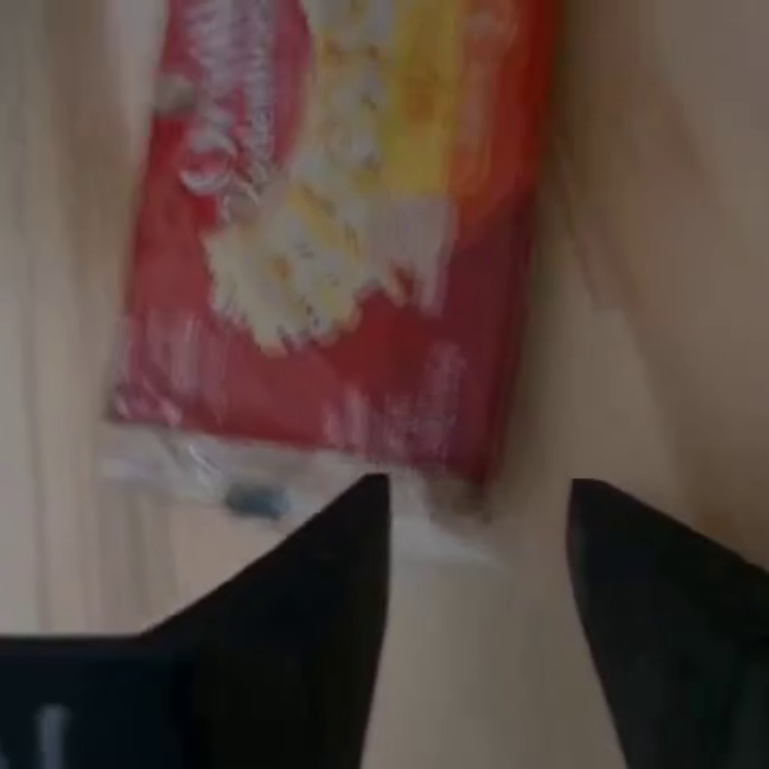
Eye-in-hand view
- left/right shift for the popcorn bag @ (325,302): 2.9 cm to the left
- the popcorn bag ahead of fingertips along the approach axis: 2.9 cm
